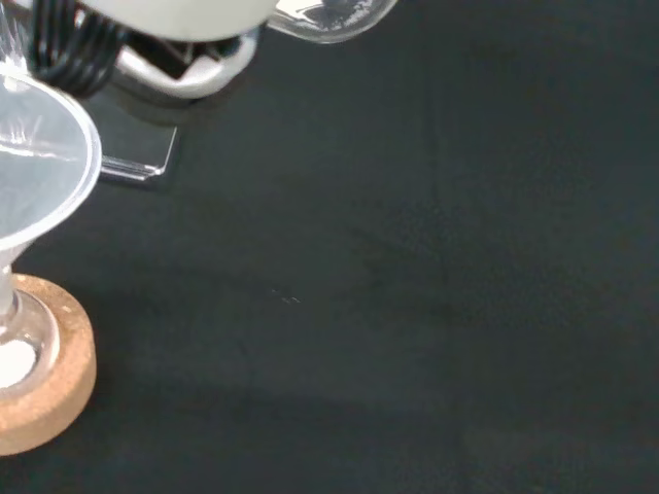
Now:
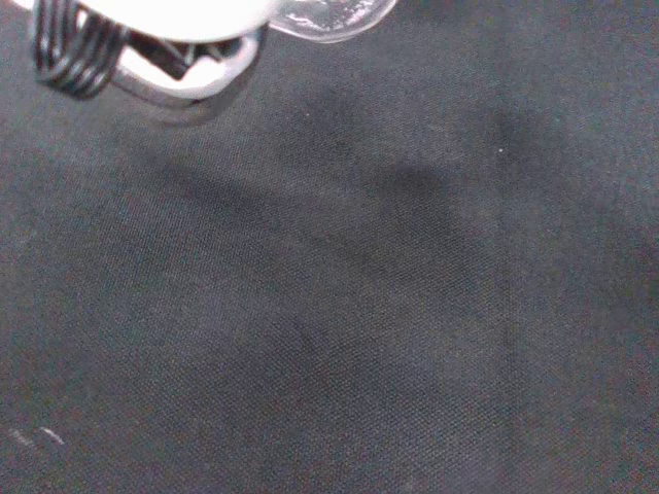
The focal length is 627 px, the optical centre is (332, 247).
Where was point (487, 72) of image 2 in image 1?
[434, 173]
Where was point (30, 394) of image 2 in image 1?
[285, 283]
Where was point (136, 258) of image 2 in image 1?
[311, 239]
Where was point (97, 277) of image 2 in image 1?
[298, 245]
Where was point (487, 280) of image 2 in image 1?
[442, 251]
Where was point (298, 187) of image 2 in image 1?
[366, 215]
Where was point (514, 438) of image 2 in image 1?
[455, 302]
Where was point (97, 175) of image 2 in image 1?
[287, 207]
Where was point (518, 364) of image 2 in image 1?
[455, 279]
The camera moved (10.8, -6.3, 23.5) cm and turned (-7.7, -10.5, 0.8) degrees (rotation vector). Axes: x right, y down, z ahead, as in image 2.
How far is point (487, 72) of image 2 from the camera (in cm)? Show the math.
In image 1: (434, 173)
Lens distortion: small
With the camera's turn undone = (434, 173) rotated by (7.7, 10.5, -0.8) degrees = (560, 77)
Parallax in x = 560 - 487 = 73 px
Pixels from centre = 560 - 332 = 228 px
Depth = (focal length * move right - pixels from centre * move ahead) / parallax = (627 * 10.8 - 228 * 23.5) / 73 = (6771.6 - 5358) / 73 = 1413.6 / 73 = 19.4 cm
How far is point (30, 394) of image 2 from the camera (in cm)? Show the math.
In image 1: (285, 283)
Lens distortion: small
With the camera's turn undone = (285, 283) rotated by (7.7, 10.5, -0.8) degrees = (400, 198)
Parallax in x = 400 - 30 = 370 px
Pixels from centre = 400 - 332 = 68 px
Depth = (focal length * move right - pixels from centre * move ahead) / parallax = (627 * 10.8 - 68 * 23.5) / 370 = (6771.6 - 1598) / 370 = 5173.6 / 370 = 14.0 cm
